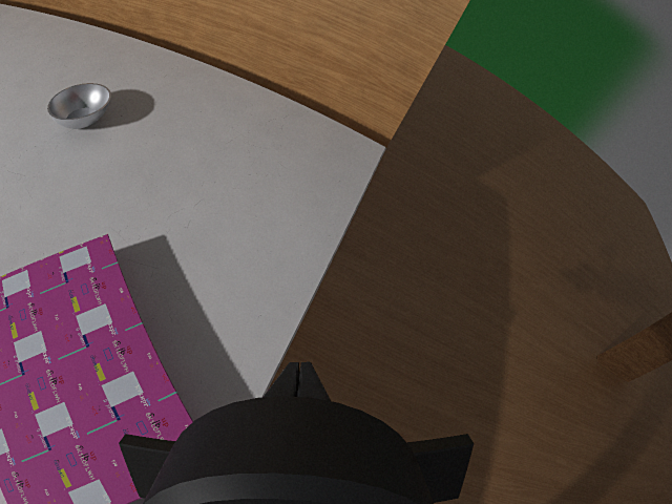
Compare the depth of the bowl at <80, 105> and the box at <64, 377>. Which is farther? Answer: bowl
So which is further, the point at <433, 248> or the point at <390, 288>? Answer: point at <433, 248>
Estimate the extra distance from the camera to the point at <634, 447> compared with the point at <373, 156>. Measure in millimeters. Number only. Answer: 691
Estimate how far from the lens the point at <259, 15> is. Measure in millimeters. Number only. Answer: 677
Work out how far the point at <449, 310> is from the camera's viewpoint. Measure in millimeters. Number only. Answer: 1280
